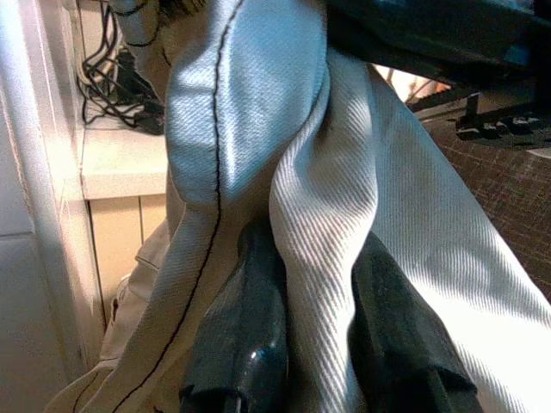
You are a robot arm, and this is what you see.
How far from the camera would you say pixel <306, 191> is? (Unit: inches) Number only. 3.0
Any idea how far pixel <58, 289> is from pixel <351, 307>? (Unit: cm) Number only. 21.9
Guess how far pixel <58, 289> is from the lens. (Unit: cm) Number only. 21.7
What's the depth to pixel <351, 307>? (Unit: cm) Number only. 6.1
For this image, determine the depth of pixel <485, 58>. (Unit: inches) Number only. 3.1
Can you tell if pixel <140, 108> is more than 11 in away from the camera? yes
